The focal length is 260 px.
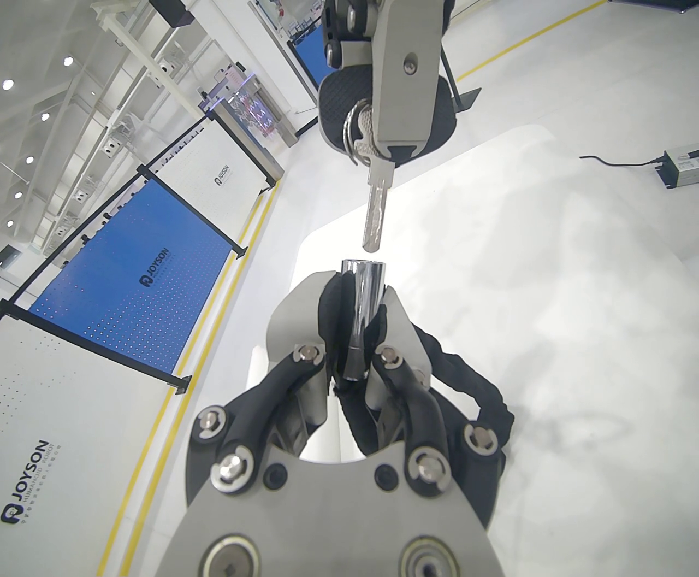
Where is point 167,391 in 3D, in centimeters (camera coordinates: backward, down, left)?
(-205.0, 78.7, 134.4)

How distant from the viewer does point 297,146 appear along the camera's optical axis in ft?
14.726

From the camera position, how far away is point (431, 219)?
0.499 m

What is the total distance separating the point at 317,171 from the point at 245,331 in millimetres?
2114

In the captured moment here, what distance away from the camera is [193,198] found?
2.595 metres

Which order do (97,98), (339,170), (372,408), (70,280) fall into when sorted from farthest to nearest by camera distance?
(97,98) → (339,170) → (70,280) → (372,408)

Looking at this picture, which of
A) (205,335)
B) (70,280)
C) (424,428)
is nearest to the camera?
(424,428)

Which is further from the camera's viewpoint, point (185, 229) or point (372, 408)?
point (185, 229)

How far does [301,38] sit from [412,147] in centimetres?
545.2

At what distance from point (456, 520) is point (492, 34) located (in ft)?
12.865

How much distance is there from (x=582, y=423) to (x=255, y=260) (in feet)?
8.559

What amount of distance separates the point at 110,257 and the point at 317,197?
1791 mm

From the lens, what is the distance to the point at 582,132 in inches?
46.56

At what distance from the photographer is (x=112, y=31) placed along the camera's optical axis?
3.557 metres

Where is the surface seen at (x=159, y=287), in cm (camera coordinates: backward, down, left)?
(-207.6, -5.2, 141.9)

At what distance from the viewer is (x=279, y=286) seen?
2011 mm

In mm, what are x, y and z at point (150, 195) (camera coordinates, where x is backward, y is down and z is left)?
(-2201, -853, 1598)

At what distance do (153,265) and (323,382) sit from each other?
2491 mm

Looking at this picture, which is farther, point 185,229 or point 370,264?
point 185,229

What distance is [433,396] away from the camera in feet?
0.256

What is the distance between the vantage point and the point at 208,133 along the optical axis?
2999mm

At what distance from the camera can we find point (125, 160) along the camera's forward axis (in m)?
4.823
